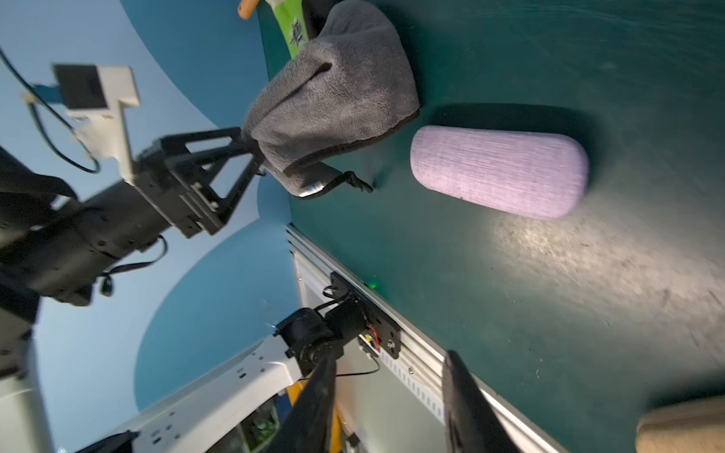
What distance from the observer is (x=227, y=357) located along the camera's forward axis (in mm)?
794

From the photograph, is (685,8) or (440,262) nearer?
(685,8)

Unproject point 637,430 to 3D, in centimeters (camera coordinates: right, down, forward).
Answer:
(20.9, 14.5, 21.3)

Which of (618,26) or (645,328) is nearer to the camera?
(618,26)

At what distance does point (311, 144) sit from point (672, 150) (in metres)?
0.265

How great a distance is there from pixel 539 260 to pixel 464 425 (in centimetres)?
23.1

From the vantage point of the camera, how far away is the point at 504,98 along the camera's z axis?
0.238 metres

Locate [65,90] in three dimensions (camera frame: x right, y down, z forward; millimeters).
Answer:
(-203, -88, 213)

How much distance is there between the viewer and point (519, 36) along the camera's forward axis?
0.705 ft

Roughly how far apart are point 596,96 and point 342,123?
0.647ft

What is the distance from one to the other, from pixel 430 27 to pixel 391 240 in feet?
0.804

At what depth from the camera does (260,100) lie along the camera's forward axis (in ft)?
0.891

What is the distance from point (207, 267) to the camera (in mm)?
694

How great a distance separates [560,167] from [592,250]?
7.4 cm

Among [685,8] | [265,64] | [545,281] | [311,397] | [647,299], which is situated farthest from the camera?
[265,64]

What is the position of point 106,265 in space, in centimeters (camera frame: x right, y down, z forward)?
(-22.7, 3.2, 27.7)

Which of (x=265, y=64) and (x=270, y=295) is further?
(x=270, y=295)

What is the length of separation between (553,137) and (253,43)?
592mm

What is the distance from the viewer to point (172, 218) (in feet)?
0.827

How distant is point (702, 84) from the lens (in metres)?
0.151

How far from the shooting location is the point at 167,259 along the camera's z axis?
0.645 meters

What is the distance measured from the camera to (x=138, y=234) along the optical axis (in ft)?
0.889

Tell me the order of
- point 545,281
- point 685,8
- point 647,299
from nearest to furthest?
point 685,8 < point 647,299 < point 545,281
